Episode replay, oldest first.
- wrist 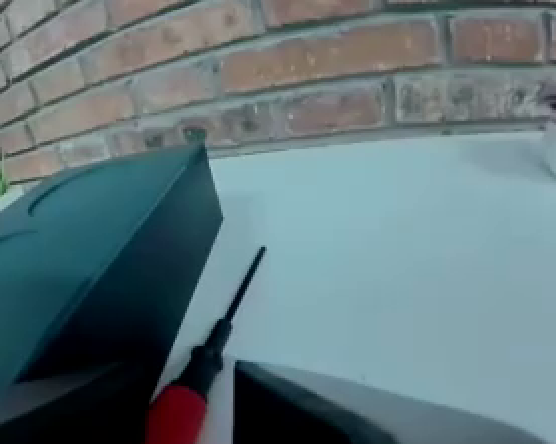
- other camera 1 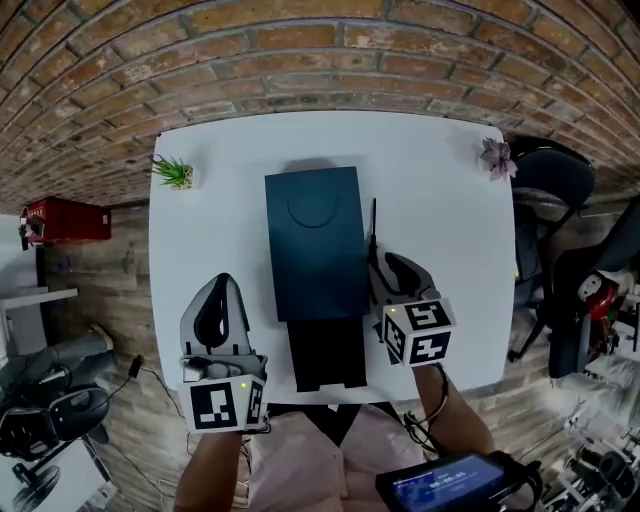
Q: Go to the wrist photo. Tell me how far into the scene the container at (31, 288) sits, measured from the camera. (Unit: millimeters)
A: 90
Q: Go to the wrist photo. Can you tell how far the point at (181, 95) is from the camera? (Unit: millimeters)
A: 334
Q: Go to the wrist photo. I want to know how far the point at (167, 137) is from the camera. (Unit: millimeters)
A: 366
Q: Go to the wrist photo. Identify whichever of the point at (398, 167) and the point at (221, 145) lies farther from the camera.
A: point at (221, 145)
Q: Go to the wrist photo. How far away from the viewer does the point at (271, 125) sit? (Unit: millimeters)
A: 344
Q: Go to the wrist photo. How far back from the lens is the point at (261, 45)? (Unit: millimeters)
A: 296
